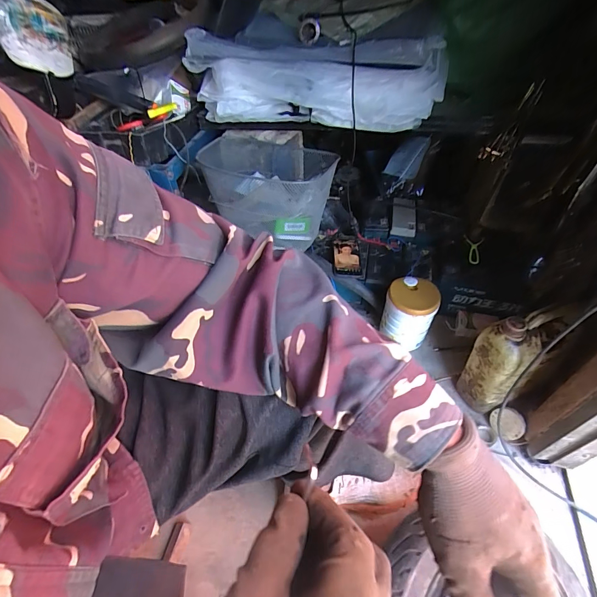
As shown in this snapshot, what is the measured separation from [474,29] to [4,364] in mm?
1117

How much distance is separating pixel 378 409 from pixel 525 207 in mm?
869

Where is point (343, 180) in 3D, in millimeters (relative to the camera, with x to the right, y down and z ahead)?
(182, -480, 1421)

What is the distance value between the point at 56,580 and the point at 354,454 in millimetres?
414

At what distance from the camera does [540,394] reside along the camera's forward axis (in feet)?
2.60

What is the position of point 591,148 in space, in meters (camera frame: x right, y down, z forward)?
(0.539, -0.276, 0.644)

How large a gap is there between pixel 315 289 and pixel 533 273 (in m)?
0.91

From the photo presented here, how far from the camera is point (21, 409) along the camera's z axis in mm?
174

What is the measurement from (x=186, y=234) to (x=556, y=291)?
783 millimetres

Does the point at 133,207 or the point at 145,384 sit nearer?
the point at 133,207

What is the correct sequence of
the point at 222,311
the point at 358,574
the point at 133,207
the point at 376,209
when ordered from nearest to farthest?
the point at 358,574 → the point at 133,207 → the point at 222,311 → the point at 376,209

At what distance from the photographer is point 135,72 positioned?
0.79 meters

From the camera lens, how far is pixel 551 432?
67.8cm

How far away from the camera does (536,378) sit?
0.79 metres

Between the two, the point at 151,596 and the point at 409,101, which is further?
the point at 409,101

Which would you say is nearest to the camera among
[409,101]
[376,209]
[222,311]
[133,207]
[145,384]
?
[133,207]

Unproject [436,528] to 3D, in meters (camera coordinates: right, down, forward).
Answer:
(0.095, 0.158, 0.240)

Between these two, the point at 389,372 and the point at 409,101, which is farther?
the point at 409,101

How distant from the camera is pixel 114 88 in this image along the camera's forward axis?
0.81 metres

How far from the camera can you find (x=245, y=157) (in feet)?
3.19

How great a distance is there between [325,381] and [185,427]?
0.555 feet

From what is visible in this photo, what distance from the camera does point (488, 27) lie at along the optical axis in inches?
33.44

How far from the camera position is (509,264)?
0.98 m
